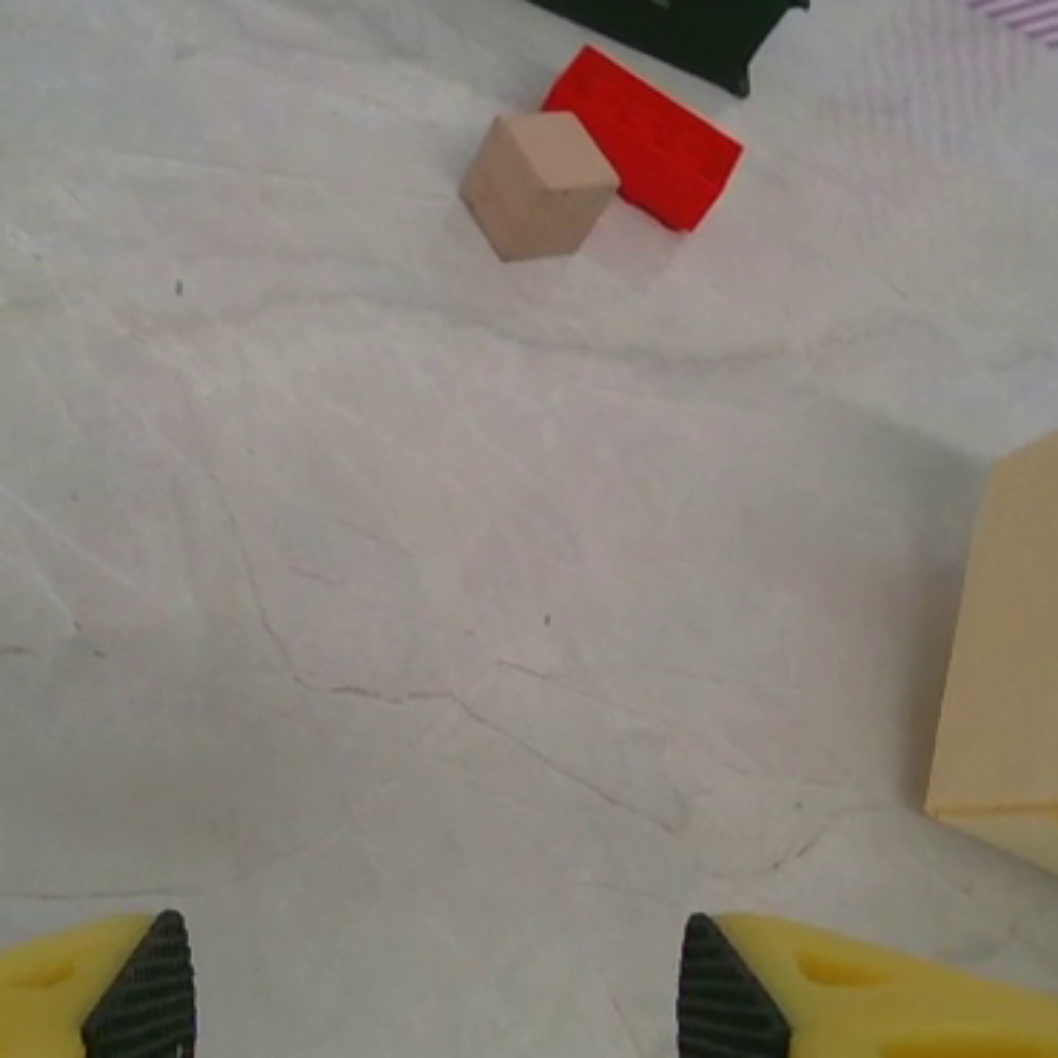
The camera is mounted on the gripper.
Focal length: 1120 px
Give your best guess for how wide the tan cube at (x=540, y=183) is. Answer in inches.
Answer:
I'd estimate 1.6 inches.
Could you tell me how far apart the tan cube at (x=540, y=183) and the red block at (x=674, y=161) really are (inches)?
Answer:
approx 2.7 inches
Tell me how far into the scene the red block at (x=674, y=161) sits, measured from the camera. Answer in inches.
Answer:
About 14.1 inches.
